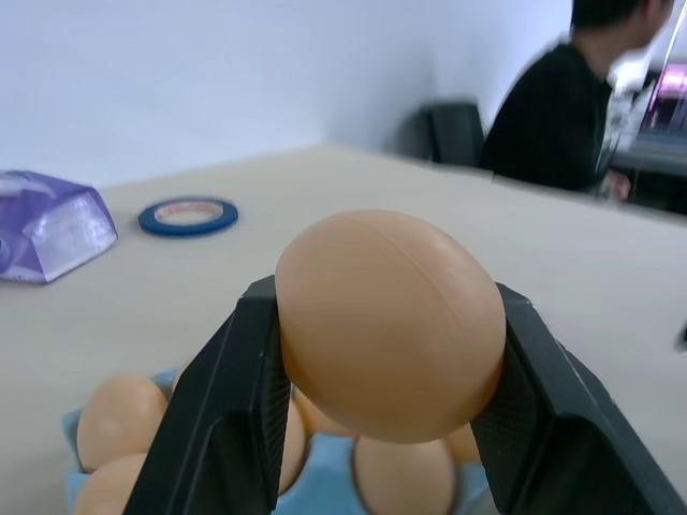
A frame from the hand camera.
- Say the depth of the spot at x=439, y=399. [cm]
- 6.7 centimeters.
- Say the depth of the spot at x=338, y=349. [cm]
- 7.0 centimeters.
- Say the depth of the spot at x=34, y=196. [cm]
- 36.1 centimeters.
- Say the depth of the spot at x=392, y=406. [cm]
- 6.9 centimeters.
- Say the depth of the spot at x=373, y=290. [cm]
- 7.0 centimeters.
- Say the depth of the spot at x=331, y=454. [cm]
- 17.0 centimeters.
